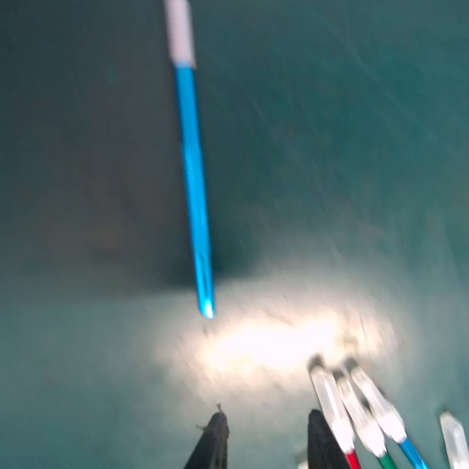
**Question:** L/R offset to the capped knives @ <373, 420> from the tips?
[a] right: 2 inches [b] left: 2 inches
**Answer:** [a] right: 2 inches

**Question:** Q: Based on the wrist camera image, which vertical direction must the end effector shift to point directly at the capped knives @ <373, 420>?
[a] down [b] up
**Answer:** [a] down

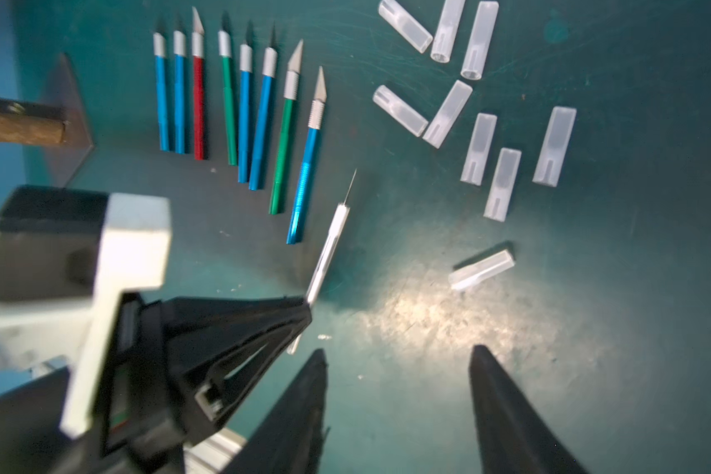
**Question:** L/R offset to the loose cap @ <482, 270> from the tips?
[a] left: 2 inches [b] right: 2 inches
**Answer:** [b] right: 2 inches

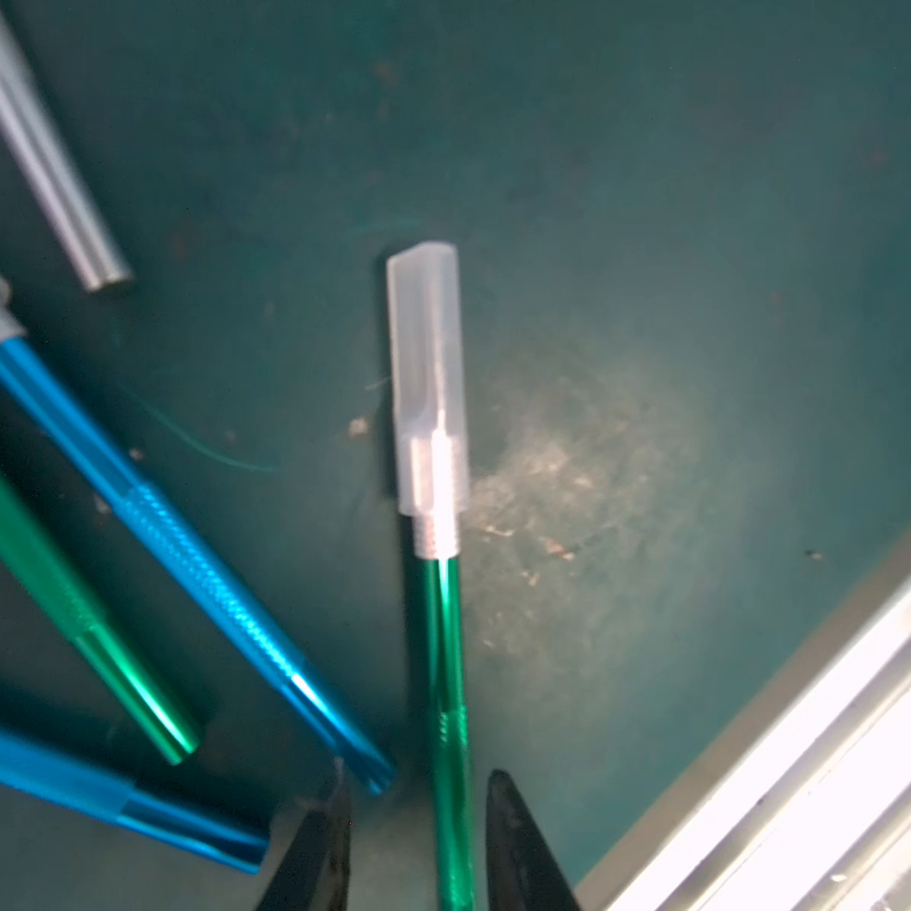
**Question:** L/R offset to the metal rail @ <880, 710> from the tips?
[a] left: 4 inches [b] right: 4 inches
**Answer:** [b] right: 4 inches

